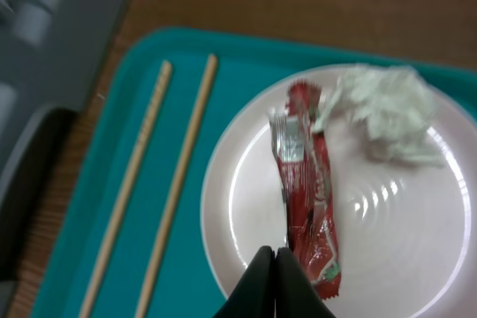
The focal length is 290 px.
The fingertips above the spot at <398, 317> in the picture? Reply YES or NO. YES
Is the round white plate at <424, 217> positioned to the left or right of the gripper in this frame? Right
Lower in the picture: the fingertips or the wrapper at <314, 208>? The fingertips
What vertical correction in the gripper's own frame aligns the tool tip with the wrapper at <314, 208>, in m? Down: 0.03 metres
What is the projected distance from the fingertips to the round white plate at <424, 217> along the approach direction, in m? 0.08 metres
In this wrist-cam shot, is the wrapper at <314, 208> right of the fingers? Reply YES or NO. YES
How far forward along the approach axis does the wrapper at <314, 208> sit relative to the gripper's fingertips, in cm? 7 centimetres
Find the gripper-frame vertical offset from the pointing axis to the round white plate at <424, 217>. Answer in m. Down: 0.04 metres
